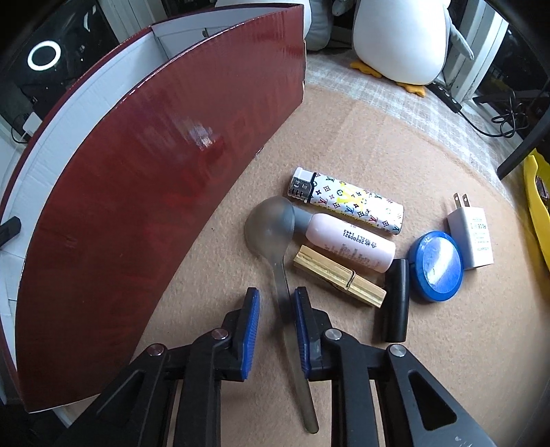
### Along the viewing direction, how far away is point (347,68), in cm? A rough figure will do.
Approx. 20 centimetres.

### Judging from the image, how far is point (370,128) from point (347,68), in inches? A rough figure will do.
Approx. 5 inches.

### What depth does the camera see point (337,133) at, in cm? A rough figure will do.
Approx. 16 centimetres.

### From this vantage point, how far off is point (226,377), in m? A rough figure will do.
Approx. 0.06 metres.

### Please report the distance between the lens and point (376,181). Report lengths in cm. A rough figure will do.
Approx. 14 centimetres.

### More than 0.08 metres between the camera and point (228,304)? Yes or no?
Yes.

